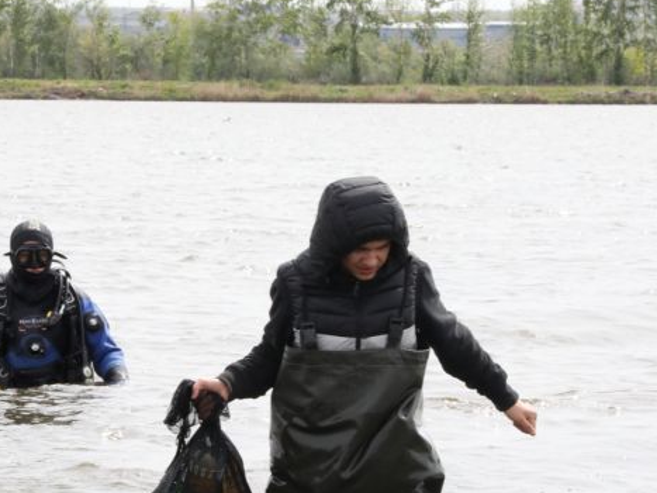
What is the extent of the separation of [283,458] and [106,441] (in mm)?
3559

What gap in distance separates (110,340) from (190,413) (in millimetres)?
4309

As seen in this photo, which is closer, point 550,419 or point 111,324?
point 550,419

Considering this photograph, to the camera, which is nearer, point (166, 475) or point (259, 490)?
point (166, 475)

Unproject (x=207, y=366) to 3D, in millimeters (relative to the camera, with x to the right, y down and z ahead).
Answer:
(-1004, 998, 13058)

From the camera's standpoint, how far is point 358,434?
21.3 ft

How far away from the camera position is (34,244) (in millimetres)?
10412

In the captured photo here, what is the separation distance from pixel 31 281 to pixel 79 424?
1.01m

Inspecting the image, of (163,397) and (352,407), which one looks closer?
(352,407)

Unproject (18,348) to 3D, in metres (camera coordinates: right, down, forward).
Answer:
(-2.12, 0.70, 10.73)

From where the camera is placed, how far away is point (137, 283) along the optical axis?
60.2 feet

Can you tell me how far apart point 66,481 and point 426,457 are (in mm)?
3036

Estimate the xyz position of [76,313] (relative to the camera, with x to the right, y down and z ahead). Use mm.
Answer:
(-1708, 453, 10662)

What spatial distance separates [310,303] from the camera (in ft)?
21.2

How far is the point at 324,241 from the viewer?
629 centimetres

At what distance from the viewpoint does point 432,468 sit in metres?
6.75

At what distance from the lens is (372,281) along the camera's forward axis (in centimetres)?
647

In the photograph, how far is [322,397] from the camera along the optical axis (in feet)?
21.3

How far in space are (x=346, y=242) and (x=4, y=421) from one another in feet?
16.0

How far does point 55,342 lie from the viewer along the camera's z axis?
35.5 feet

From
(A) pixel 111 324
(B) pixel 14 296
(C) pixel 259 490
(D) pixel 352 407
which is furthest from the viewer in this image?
(A) pixel 111 324

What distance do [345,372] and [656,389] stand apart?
624 cm

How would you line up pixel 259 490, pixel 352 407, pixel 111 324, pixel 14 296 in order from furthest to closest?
pixel 111 324 → pixel 14 296 → pixel 259 490 → pixel 352 407
